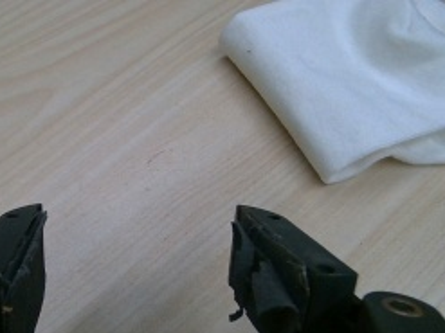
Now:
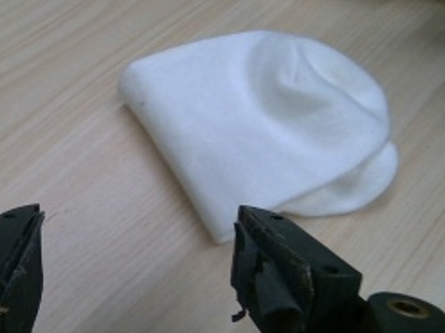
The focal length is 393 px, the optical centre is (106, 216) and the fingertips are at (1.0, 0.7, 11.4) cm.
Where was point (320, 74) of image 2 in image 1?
[434, 25]
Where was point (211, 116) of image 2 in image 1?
[318, 65]
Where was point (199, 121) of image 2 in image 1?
[308, 67]
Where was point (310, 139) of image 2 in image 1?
[421, 88]
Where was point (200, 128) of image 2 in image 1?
[310, 73]
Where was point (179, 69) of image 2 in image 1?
[285, 20]
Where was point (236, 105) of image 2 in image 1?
[344, 54]
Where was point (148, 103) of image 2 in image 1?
[256, 50]
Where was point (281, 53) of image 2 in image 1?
[393, 5]
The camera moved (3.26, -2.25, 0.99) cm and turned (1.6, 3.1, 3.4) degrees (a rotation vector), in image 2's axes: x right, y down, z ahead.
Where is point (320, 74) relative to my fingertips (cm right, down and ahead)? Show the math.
Same point in image 1: (434, 25)
Lens distortion: small
Without the rotation = (434, 25) rotated by (-1.6, -3.1, -3.4) degrees = (385, 28)
Disparity in x = 385 - 320 = 65 px
Pixels from centre = 385 - 106 = 279 px
Depth = (focal length · move right - pixels from centre · move ahead) / disparity = (393 · 3.26 - 279 · 0.99) / 65 = (1281.18 - 276.21) / 65 = 1004.97 / 65 = 15.5 cm
Right of the camera = (x - centre x) · depth / focal length = (320 - 106) · 15.5 / 393 = 8.4 cm
Down from the camera = (y - centre y) · depth / focal length = (74 - 216) · 15.5 / 393 = -5.6 cm
Offset = (right, down, depth) - fingertips = (8.4, -5.6, 15.5) - (1.0, 0.7, 11.4) = (7.4, -6.3, 4.1) cm
Would the fingertips close on that exact spot? no
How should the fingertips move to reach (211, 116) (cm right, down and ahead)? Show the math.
Same point in image 1: (318, 65)
Lens distortion: small
Without the rotation = (318, 65) rotated by (-1.6, -3.1, -3.4) degrees = (281, 70)
Disparity in x = 281 - 211 = 70 px
Pixels from centre = 281 - 106 = 175 px
Depth = (focal length · move right - pixels from centre · move ahead) / disparity = (393 · 3.26 - 175 · 0.99) / 70 = (1281.18 - 173.25) / 70 = 1107.93 / 70 = 15.8 cm
Right of the camera = (x - centre x) · depth / focal length = (211 - 106) · 15.8 / 393 = 4.2 cm
Down from the camera = (y - centre y) · depth / focal length = (116 - 216) · 15.8 / 393 = -4.0 cm
Offset = (right, down, depth) - fingertips = (4.2, -4.0, 15.8) - (1.0, 0.7, 11.4) = (3.2, -4.7, 4.4) cm
Would the fingertips close on that exact spot? no
